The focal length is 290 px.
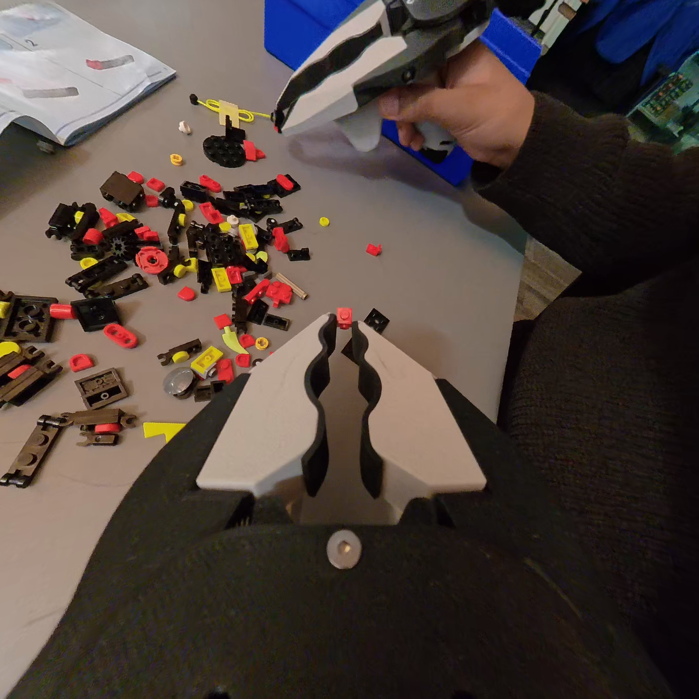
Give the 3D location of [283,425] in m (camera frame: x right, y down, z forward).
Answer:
(-0.018, 0.020, 0.078)

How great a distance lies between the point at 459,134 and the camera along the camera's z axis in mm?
238

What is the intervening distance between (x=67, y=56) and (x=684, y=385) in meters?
0.46

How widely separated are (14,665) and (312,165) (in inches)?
13.36

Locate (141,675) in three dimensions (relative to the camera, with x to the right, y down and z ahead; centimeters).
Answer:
(-2.7, 4.2, 3.8)

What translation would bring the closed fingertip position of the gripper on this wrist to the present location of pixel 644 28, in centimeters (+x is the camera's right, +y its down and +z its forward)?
(152.1, -164.0, 135.9)

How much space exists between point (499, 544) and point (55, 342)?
7.85 inches

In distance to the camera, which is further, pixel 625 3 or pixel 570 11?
pixel 625 3

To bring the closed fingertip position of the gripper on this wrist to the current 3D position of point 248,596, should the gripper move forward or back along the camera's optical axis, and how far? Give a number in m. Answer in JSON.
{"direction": "back", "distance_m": 0.108}

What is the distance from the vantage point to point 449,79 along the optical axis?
0.721 ft

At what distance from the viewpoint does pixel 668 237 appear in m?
0.24

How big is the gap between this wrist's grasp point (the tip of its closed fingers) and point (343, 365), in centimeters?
5.3

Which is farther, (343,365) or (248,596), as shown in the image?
(343,365)

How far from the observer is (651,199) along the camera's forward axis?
0.775 feet

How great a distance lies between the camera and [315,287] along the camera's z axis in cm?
21.8

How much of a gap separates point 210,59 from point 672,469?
471 mm

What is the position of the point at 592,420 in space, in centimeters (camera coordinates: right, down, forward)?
(14.9, 4.4, 18.0)

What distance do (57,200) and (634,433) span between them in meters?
0.36

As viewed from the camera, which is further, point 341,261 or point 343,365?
point 341,261

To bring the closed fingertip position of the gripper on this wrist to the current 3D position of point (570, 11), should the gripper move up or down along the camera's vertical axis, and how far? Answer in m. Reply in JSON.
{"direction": "up", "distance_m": 1.246}

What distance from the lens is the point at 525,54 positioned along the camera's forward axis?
14.76 inches

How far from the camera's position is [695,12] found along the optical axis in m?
1.44

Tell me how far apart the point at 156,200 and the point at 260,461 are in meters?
0.21

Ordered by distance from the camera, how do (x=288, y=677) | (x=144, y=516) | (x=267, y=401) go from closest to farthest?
(x=288, y=677) → (x=144, y=516) → (x=267, y=401)

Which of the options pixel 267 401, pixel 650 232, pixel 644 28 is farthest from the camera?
pixel 644 28

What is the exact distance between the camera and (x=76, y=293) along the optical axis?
0.16 metres

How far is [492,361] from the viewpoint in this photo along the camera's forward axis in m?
0.25
